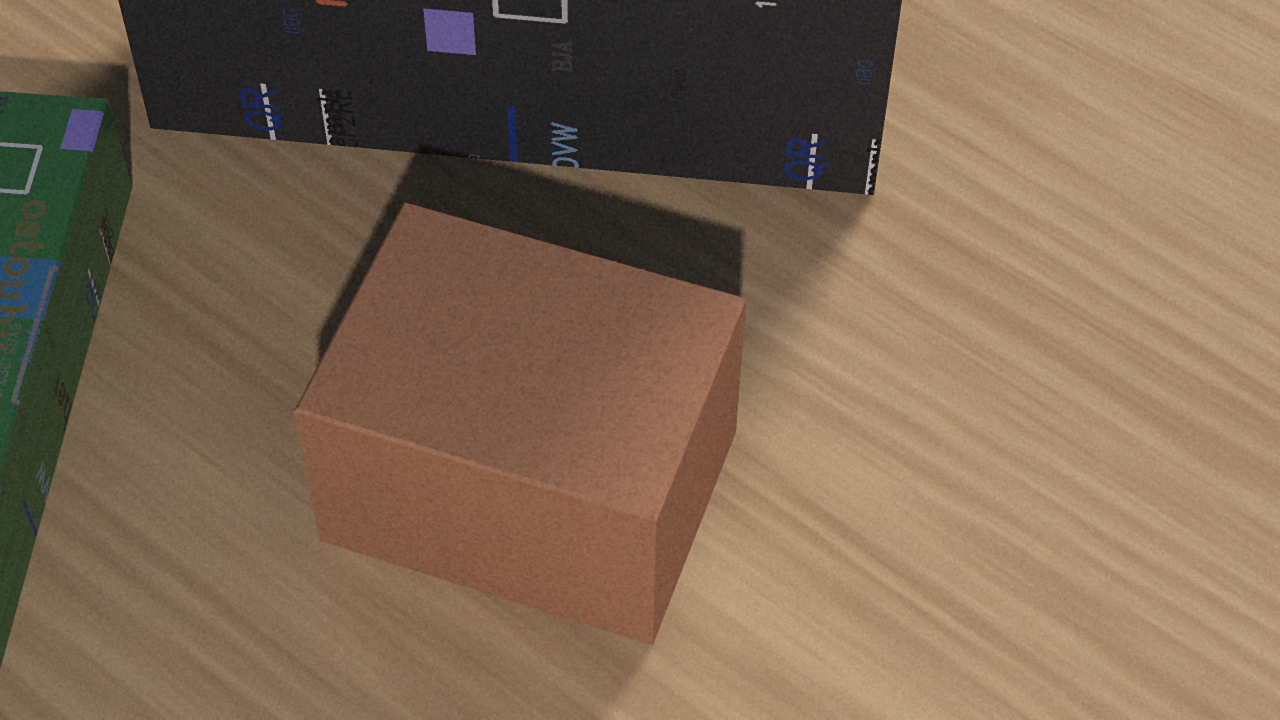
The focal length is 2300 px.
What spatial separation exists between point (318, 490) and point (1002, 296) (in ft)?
0.628

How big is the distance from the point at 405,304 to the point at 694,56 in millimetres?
111

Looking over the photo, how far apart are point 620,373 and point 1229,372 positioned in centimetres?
17.4

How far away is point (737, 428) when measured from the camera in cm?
58.8

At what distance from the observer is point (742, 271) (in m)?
0.617

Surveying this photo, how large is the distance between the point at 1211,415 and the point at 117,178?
0.294 metres

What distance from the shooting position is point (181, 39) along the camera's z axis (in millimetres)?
612

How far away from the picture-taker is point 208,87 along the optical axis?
2.055ft

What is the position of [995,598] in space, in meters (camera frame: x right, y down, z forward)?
(0.087, 0.058, 0.560)

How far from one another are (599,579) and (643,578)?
0.042ft

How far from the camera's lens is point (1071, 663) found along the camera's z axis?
0.550 m

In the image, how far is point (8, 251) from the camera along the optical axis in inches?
22.47

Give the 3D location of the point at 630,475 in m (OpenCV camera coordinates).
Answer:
(-0.002, 0.026, 0.510)

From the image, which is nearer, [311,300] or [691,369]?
[691,369]

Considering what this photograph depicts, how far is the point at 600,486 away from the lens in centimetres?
50.9

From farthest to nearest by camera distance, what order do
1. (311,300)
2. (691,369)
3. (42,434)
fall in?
(311,300), (42,434), (691,369)

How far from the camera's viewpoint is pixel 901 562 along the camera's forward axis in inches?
22.27

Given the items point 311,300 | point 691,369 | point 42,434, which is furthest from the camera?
point 311,300

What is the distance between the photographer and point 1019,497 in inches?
22.71

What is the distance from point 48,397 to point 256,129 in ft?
0.357

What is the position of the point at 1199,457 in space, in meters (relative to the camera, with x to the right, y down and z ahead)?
(0.142, 0.025, 0.584)

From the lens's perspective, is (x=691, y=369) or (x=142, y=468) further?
(x=142, y=468)
